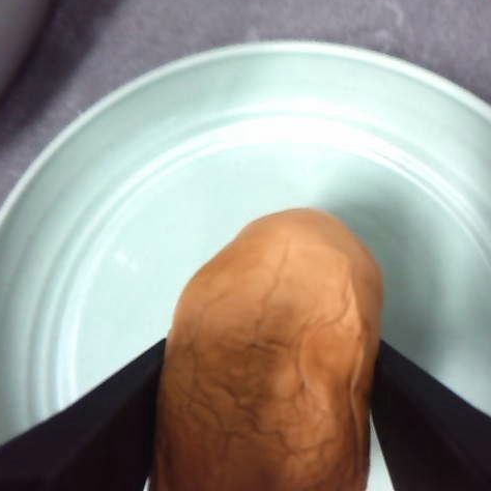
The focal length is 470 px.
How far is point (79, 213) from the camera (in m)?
0.171
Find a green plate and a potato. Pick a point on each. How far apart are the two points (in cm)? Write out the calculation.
Green plate: at (230, 136), depth ~ 16.4 cm
Potato: at (273, 336), depth ~ 9.0 cm
Difference in the image plane ~ 5.7 cm
Depth difference = 16.4 - 9.0 = 7.4 cm
Distance = sqrt(difference in the image plane**2 + depth difference**2) = sqrt(5.7**2 + 7.4**2) = 9.3 cm
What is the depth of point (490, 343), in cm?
13.5
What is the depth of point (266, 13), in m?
0.181
